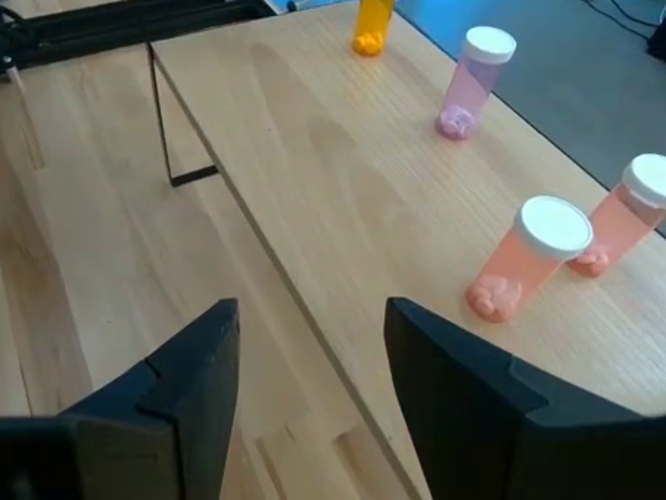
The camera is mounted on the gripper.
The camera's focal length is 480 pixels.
### From the camera's viewpoint, would 'go right of the pink-purple bottle seen at (x=489, y=42)' be a good hint for finding the round white cap seen at (x=659, y=180)?
yes

### Scanning the photo from top to bottom, which of the round white cap seen at (x=659, y=180) or the pink-purple bottle seen at (x=489, y=42) would you reach last?
the round white cap

### If I want a cropped picture showing the round white cap seen at (x=659, y=180) without the pink-purple bottle seen at (x=489, y=42), should I cut from the right or left side?
left

### On which side should I place a label so it sits over the pink bottle seen at (x=548, y=236), right or left?
right

### Suppose someone stood far beyond both objects, looking straight back toward the camera. Which would be farther from them, the pink-purple bottle seen at (x=489, y=42) or the pink bottle seen at (x=548, y=236)?
the pink bottle

### Poking the pink bottle seen at (x=548, y=236) so it moves toward the image's vertical centre line: left or right side?
right

